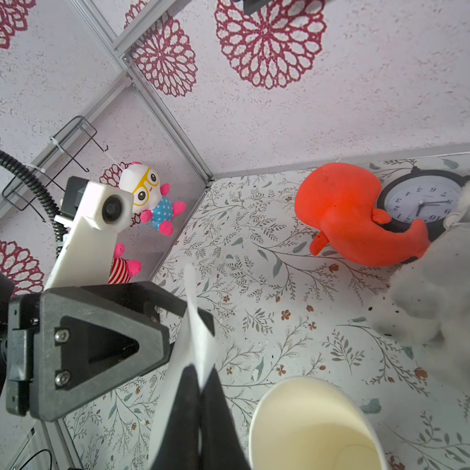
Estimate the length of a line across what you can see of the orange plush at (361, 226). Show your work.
True span ≈ 13.8 cm
Edge pixels: (354, 262), (372, 173)
Apparent span = √((372 - 354)² + (262 - 173)²) = 91 px
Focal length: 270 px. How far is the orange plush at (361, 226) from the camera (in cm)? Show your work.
Depth = focal length · true span / apparent span = 270 · 13.8 / 91 = 40.9 cm
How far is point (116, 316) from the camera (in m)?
0.144
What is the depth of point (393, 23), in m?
0.390
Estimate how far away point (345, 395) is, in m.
0.193
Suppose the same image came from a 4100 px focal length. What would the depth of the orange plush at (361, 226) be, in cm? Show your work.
Depth = focal length · true span / apparent span = 4100 · 13.8 / 91 = 621.8 cm
